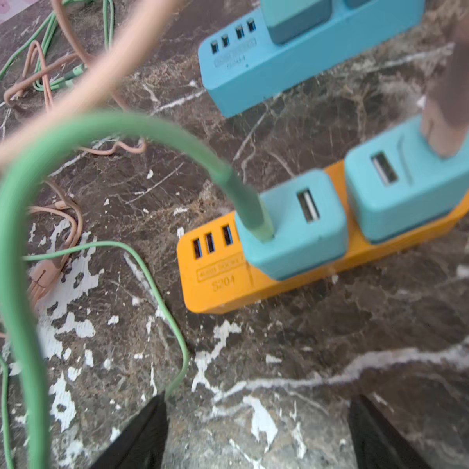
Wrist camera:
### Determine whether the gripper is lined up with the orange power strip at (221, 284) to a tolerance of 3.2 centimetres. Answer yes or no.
Yes

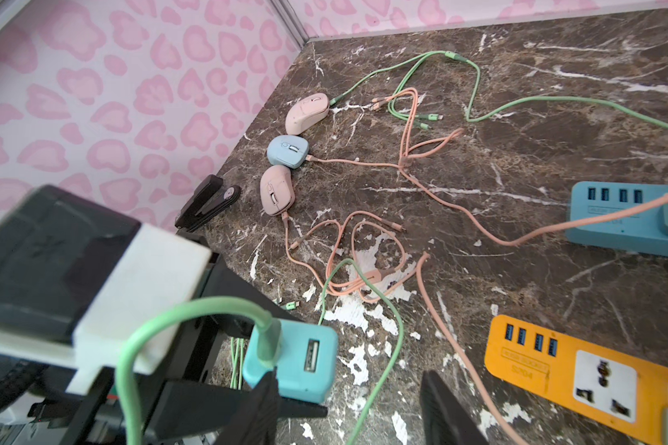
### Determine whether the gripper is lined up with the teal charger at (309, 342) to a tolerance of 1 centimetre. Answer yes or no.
No

